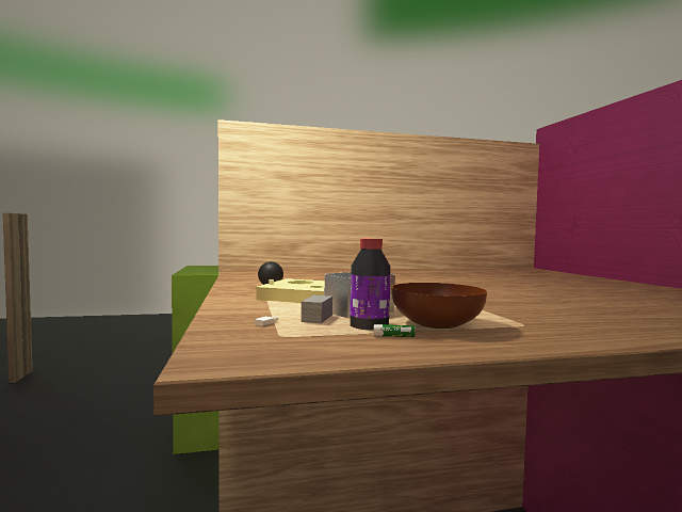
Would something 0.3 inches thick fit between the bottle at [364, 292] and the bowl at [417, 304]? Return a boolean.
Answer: False
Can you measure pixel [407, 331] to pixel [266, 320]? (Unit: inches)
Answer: 7.4 inches.
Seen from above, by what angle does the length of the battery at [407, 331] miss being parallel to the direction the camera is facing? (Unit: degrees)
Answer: 89°.
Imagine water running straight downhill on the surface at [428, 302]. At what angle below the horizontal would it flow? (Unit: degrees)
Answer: 84°.
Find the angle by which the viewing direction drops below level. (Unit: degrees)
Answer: 4°.
